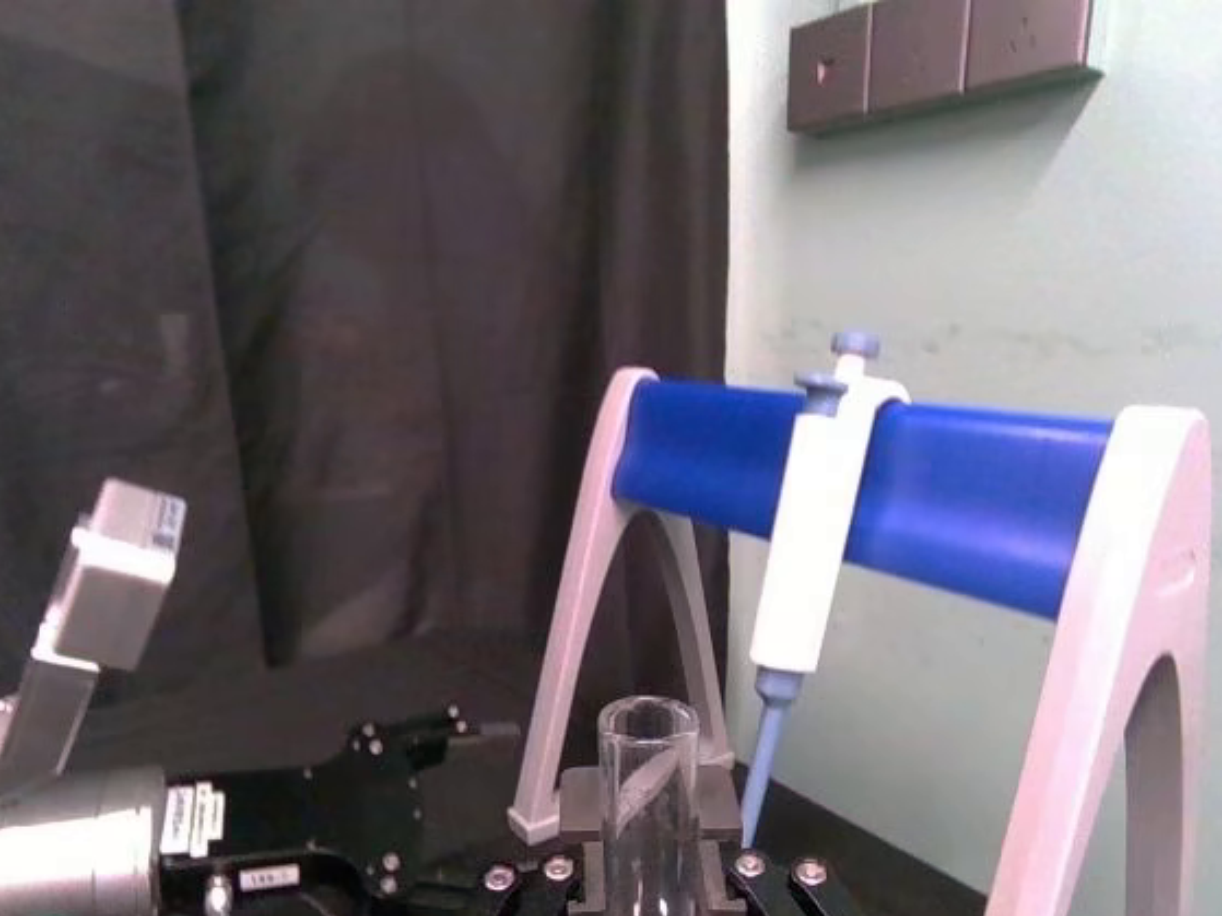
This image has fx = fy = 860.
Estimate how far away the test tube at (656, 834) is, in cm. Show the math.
True span ≈ 1.6 cm
Edges: (601, 836), (697, 834)
Span in pixels = sqrt((697 - 601)^2 + (836 - 834)^2) = 96 px
Depth = focal length * true span / span in pixels = 860 * 1.6 / 96 = 14.3 cm
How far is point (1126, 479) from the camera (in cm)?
26.7
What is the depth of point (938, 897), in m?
0.471
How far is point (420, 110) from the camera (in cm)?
72.6
